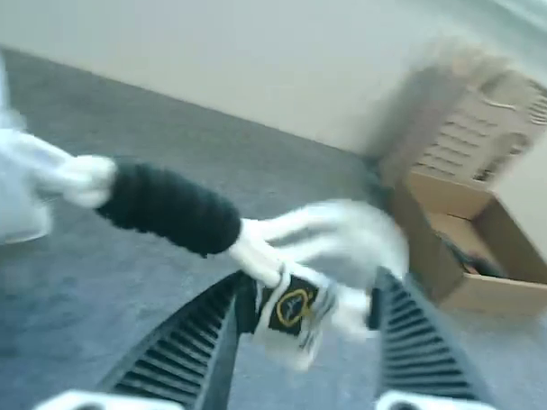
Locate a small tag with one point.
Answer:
[293,309]

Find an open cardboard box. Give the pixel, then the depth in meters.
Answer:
(469, 246), 0.560 meters

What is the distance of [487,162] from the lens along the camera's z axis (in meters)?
0.56

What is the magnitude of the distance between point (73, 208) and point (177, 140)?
146 millimetres

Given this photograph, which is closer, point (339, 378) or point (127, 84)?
point (339, 378)

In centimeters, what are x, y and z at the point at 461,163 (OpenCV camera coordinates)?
(26.0, -5.7, 55.3)

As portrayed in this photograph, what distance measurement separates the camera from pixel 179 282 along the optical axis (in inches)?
11.78

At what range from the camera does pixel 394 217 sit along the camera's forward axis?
0.51 meters

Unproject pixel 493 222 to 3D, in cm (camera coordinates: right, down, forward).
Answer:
(32.4, 2.5, 58.9)

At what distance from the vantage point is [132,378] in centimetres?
8.3

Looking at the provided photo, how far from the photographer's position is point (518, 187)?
661 mm

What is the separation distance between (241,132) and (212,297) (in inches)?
15.92

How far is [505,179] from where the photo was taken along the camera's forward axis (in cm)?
64.4

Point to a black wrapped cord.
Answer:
[168, 209]

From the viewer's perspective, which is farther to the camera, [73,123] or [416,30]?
[416,30]

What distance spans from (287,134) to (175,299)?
12.42 inches

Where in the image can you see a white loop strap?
(326, 233)

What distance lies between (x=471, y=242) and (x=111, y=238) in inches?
19.07

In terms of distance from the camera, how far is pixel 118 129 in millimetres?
401

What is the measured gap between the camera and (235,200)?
39.5 centimetres

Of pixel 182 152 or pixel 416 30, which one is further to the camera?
pixel 416 30
